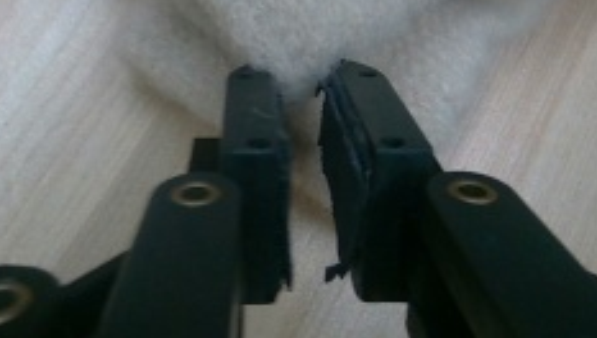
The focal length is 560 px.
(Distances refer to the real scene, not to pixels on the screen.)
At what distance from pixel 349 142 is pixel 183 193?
2.8 cm

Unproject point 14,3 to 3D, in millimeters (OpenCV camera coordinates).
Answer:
(-67, -39, 122)

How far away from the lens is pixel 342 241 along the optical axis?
3.60 inches

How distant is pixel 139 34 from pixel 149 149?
0.026 metres

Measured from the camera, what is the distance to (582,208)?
13.9 centimetres

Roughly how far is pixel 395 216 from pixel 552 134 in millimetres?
78

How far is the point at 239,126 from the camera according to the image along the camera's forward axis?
83mm

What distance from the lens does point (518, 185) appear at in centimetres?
13.7

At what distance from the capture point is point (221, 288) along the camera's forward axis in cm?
6.0

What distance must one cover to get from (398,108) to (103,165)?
0.219ft

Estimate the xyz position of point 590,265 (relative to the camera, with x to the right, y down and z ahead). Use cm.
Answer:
(6.8, 2.2, 13.7)

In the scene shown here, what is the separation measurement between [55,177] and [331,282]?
0.064m

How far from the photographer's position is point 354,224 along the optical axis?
85mm

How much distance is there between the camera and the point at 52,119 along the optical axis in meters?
0.119

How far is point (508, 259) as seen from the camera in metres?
0.064

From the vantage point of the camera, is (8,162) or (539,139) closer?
(8,162)

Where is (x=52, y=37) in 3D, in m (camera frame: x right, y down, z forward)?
(-0.057, -0.030, 0.123)

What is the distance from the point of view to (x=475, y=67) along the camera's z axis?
0.126 m

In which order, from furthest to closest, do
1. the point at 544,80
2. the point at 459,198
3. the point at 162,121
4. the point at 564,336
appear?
the point at 544,80 > the point at 162,121 > the point at 459,198 > the point at 564,336

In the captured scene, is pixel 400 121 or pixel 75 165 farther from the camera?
pixel 75 165

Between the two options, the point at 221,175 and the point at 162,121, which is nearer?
the point at 221,175

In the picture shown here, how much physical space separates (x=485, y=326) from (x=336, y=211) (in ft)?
0.126

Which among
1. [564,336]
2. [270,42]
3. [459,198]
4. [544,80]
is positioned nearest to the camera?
[564,336]
